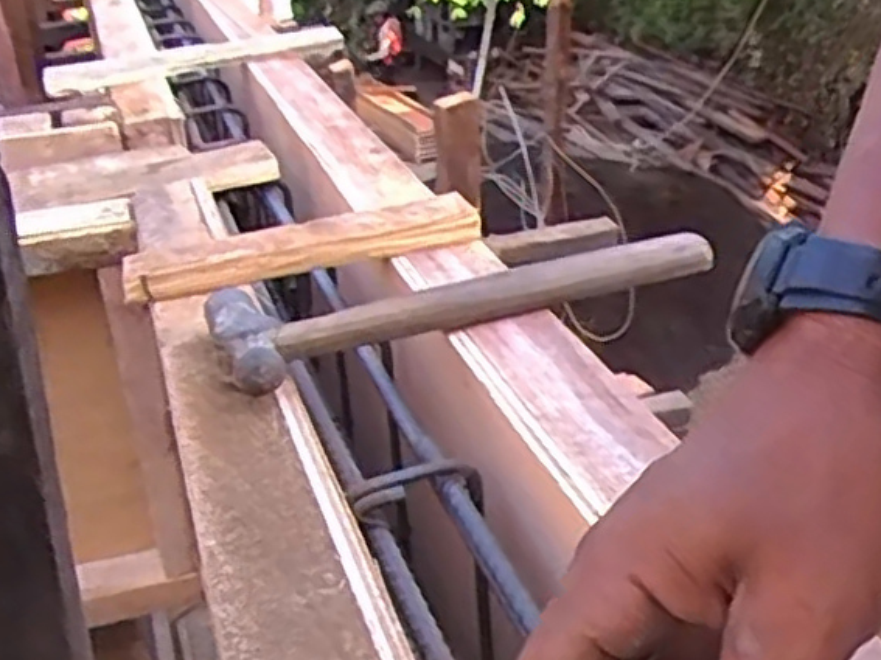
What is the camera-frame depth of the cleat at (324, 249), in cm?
66.6
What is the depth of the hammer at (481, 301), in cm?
59.2
